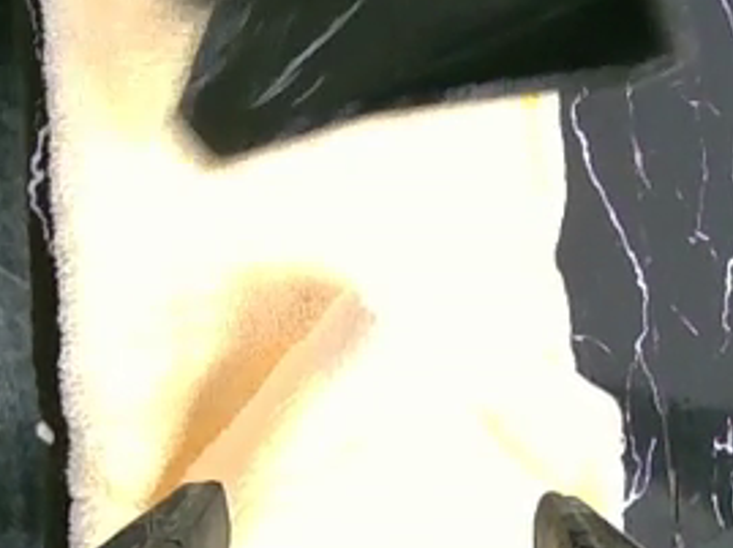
**Question:** Determine the additional camera distance of the surface at column 595, row 121 over the surface at column 355, row 85.
**Answer:** Around 113 mm.

**Question:** Which is farther away in this picture, the surface at column 268, row 434 or the surface at column 726, row 154?
**Answer:** The surface at column 726, row 154.

**Question:** The surface at column 156, row 418 — depth?
**Answer:** Around 195 mm.

**Question:** distance camera the surface at column 265, row 287
**Answer:** Around 212 mm.

**Question:** Work out how far the surface at column 529, row 230 is from the surface at column 355, row 85.
**Answer:** Around 96 mm.

**Question:** Give me the depth of the surface at column 529, row 230.
**Answer:** Around 261 mm.

